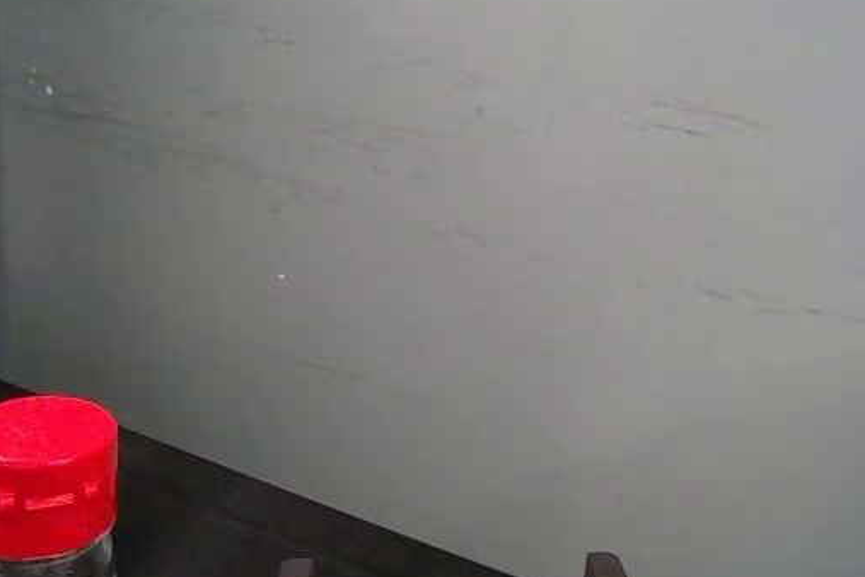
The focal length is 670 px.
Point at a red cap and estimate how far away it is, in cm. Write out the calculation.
Pixel: (38, 456)
Opposite edges: (38, 396), (38, 557)
Apparent size = 557 - 396 = 161 px
Actual size ~ 3.3 cm
Distance from the camera = focal length * actual size / apparent size = 670 * 3.3 / 161 = 13.7 cm
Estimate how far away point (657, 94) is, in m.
0.56
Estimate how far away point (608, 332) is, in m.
0.63
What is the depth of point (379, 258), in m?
0.69
